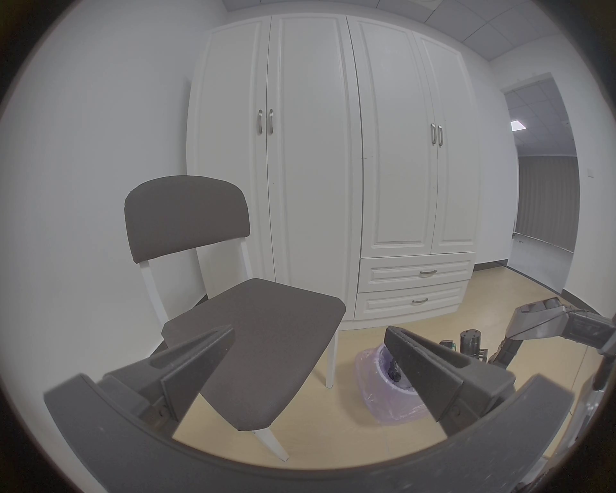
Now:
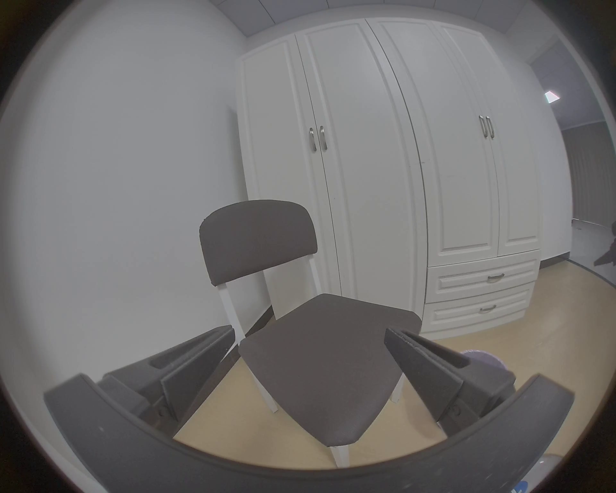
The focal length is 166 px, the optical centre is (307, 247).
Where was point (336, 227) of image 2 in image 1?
[272, 212]
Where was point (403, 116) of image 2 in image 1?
[354, 112]
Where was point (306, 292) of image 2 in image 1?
[238, 276]
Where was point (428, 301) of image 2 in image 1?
[360, 291]
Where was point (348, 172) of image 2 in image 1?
[290, 159]
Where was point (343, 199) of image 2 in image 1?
[282, 185]
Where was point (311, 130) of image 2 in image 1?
[260, 112]
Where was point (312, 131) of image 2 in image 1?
[261, 113]
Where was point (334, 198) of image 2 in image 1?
[273, 183]
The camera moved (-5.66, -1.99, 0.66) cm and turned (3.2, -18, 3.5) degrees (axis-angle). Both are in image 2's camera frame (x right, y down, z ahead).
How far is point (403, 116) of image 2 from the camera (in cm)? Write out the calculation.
Match in image 1: (354, 112)
Lens distortion: too large to triangulate
Depth by eye: about 50.9 cm
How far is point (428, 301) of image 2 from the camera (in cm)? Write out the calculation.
Match in image 1: (360, 291)
Lens distortion: too large to triangulate
Depth by eye: about 65.8 cm
